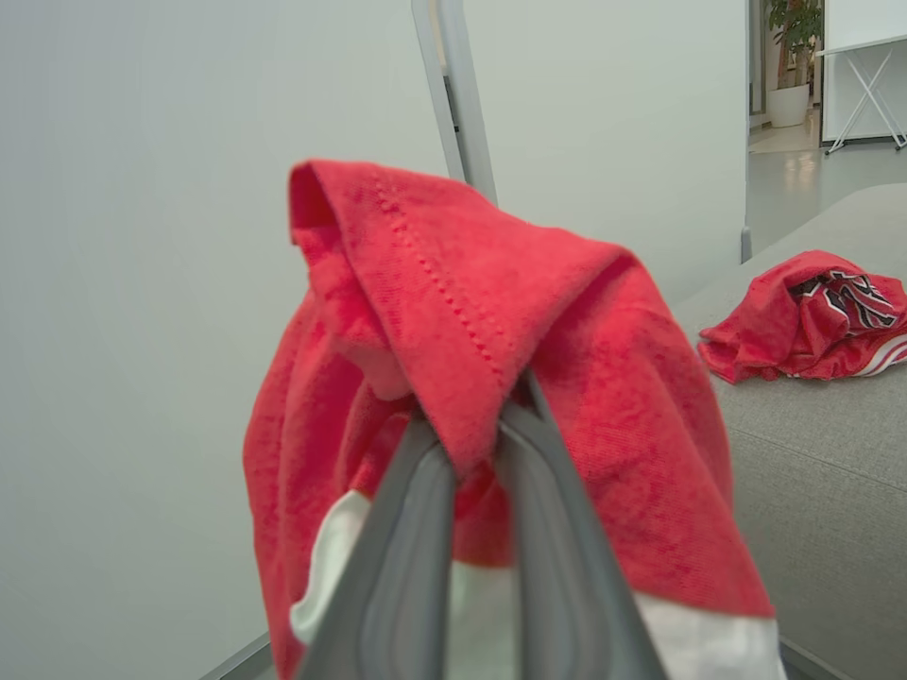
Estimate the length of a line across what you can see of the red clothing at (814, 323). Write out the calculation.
True size ≈ 11.9 cm
Edge pixels: (812, 251), (817, 378)
Size in pixels = √((817 − 812)² + (378 − 251)²) = 127 px
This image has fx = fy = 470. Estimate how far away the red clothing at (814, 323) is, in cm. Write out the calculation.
Depth = focal length × true size / size in pixels = 470 × 11.9 / 127 = 44.0 cm
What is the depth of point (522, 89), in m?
0.72
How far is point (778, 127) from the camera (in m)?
3.99
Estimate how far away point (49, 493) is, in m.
0.44
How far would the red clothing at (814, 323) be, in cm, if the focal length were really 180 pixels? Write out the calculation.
Depth = focal length × true size / size in pixels = 180 × 11.9 / 127 = 16.9 cm
